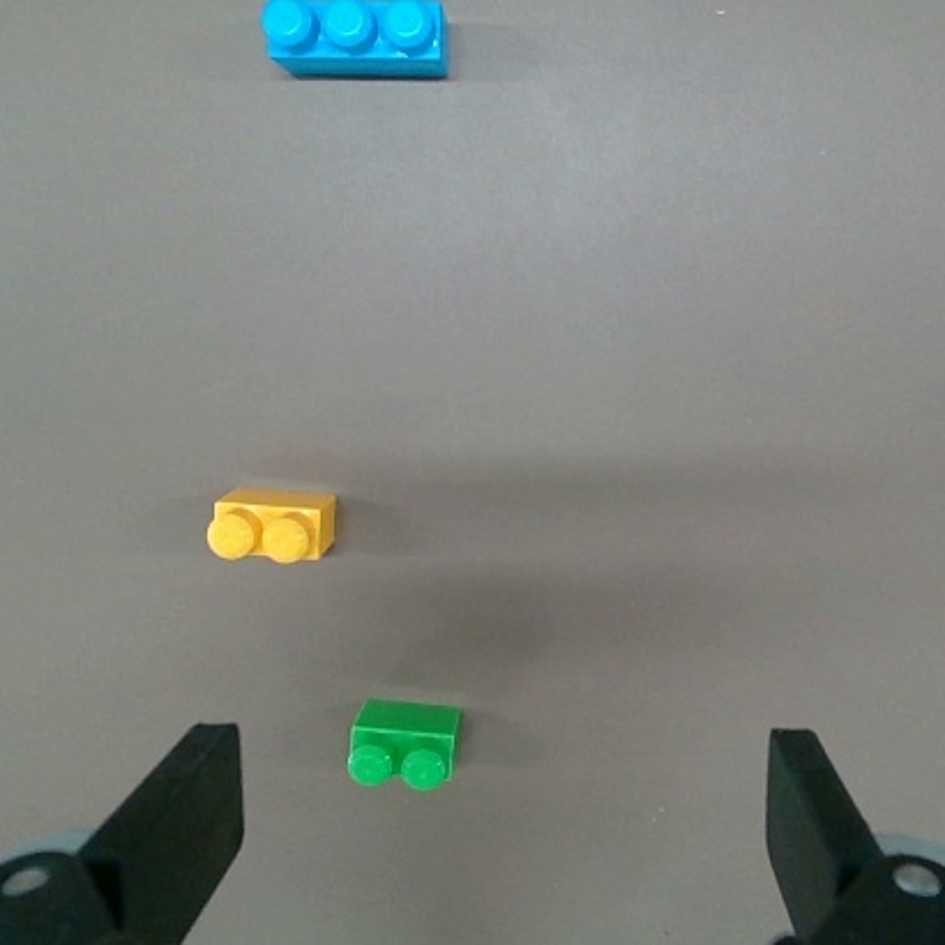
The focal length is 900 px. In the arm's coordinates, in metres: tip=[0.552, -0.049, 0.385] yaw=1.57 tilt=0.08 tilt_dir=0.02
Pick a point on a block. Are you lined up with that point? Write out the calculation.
Block: pixel (319, 38)
Where the gripper would land: (547, 407)
Offset right in the image ≈ -0.116 m
Offset up in the image ≈ 0.210 m
Image right, in the arm's axes = (cos(yaw), sin(yaw)) = (cos(1.57), sin(1.57)) = (0.001, 1.000)
Image up, in the arm's axes = (-sin(yaw), cos(yaw)) = (-1.000, 0.001)
Move = offset right · image right + offset up · image up = -0.116 · (0.001, 1.000) + 0.210 · (-1.000, 0.001) = (-0.210, -0.116) m
New position = tip + move = (0.552, -0.049) + (-0.210, -0.116) = (0.342, -0.165) m
Length of the move = √((-0.210)² + (-0.116)²) = 0.240 m
Lined up (within 0.02 m)? 0.240 ≥ 0.02, so no
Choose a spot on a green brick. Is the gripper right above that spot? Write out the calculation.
Green brick: pixel (402, 736)
Where the gripper would land: (547, 407)
Offset right in the image ≈ -0.093 m
Offset up in the image ≈ -0.195 m
Image right, in the arm's axes = (cos(yaw), sin(yaw)) = (cos(1.57), sin(1.57)) = (0.001, 1.000)
Image up, in the arm's axes = (-sin(yaw), cos(yaw)) = (-1.000, 0.001)
Move = offset right · image right + offset up · image up = -0.093 · (0.001, 1.000) + (-0.195) · (-1.000, 0.001) = (0.195, -0.093) m
New position = tip + move = (0.552, -0.049) + (0.195, -0.093) = (0.747, -0.142) m
Length of the move = √(0.195² + (-0.093)²) = 0.216 m
Lined up (within 0.02 m)? 0.216 ≥ 0.02, so no
